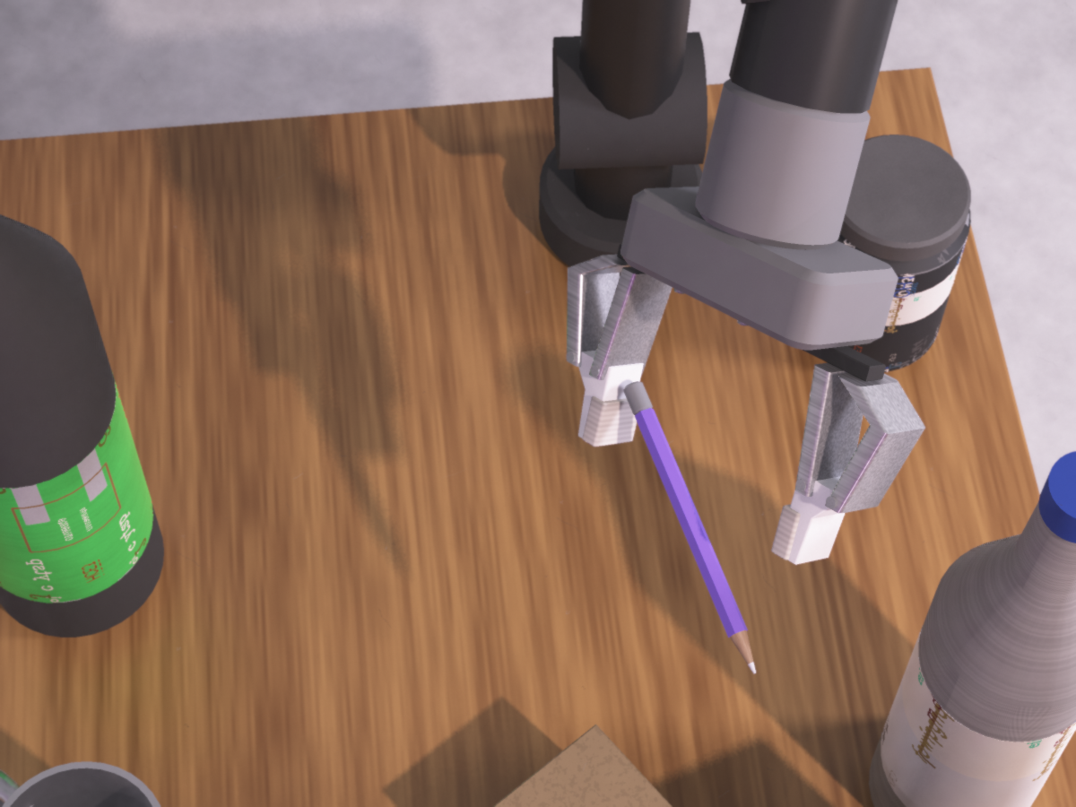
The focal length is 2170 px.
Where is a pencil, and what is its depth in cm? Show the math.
Location: (689, 519)
Edges: (631, 383), (754, 673)
Span in the image = sqrt((754 - 631)^2 + (673 - 383)^2) = 315 px
Actual span ≈ 12.6 cm
Distance = focal length * actual span / span in the image = 2170 * 12.6 / 315 = 86.8 cm
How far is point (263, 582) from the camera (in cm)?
109.6
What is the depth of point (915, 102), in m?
1.258
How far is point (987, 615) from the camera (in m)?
0.852
